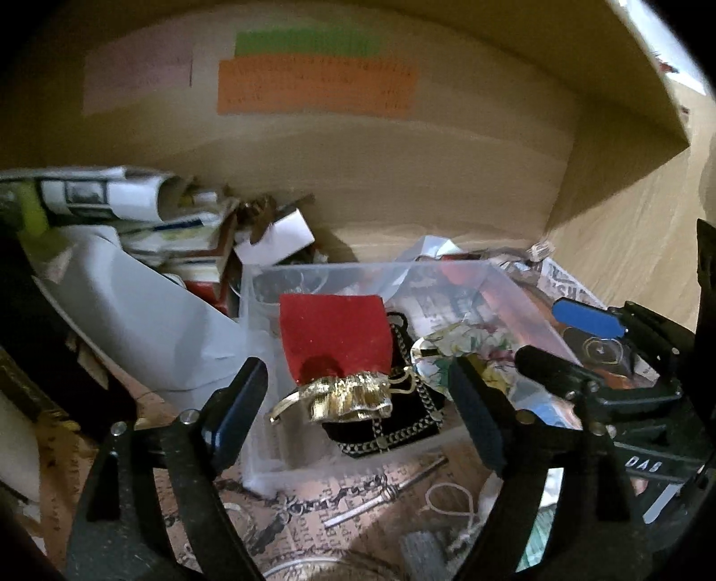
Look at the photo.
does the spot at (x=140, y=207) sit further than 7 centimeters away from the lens Yes.
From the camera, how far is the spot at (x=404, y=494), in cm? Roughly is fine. About 15 centimeters from the camera.
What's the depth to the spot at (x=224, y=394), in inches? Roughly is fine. Depth: 3 inches.
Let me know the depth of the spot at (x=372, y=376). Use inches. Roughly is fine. I'd estimate 6 inches.
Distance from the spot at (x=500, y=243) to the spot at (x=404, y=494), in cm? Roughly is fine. Around 41 centimeters.
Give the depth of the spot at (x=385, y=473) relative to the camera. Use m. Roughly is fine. About 0.17 meters from the camera.
